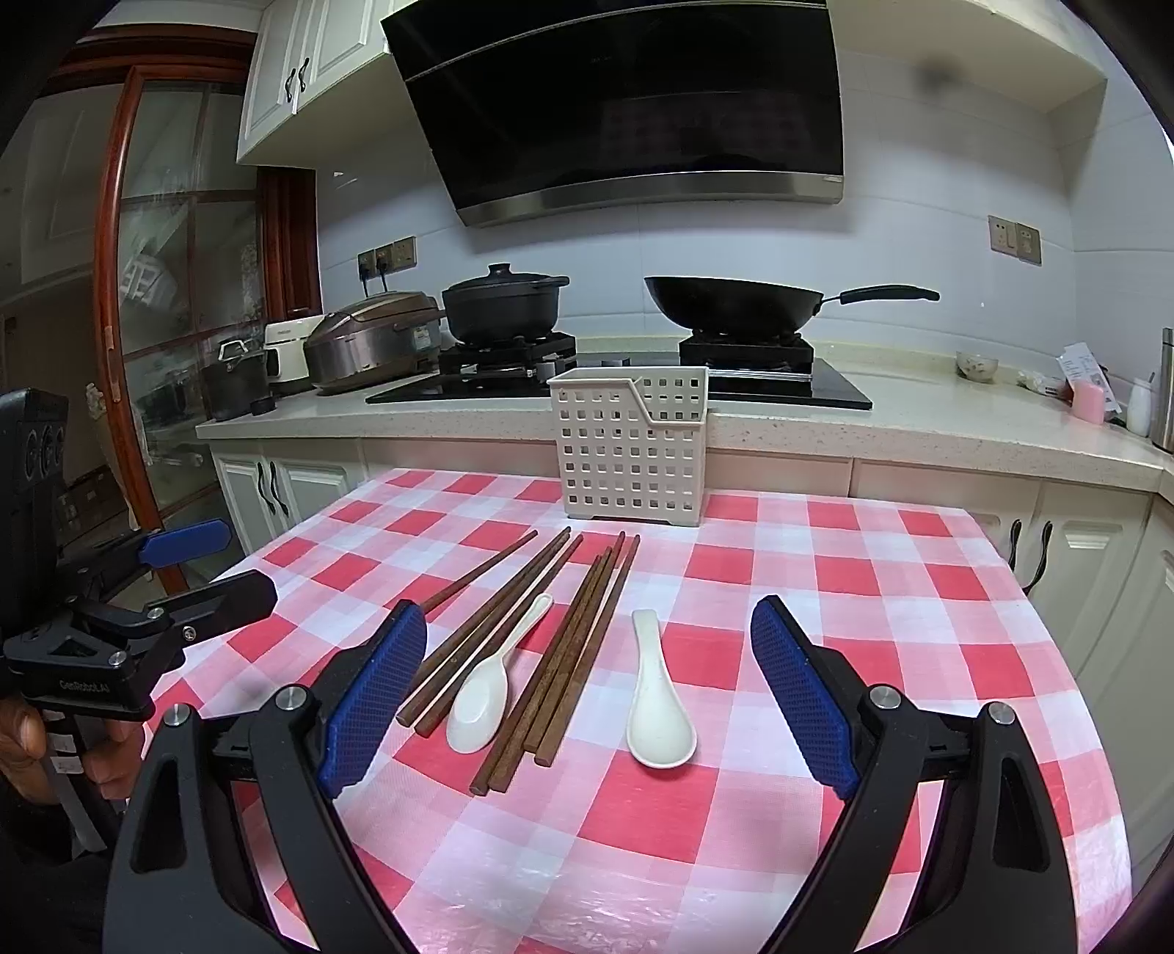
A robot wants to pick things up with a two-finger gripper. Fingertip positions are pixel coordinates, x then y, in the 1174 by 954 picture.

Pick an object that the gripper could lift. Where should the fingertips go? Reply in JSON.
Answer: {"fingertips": [[598, 688], [706, 680]]}

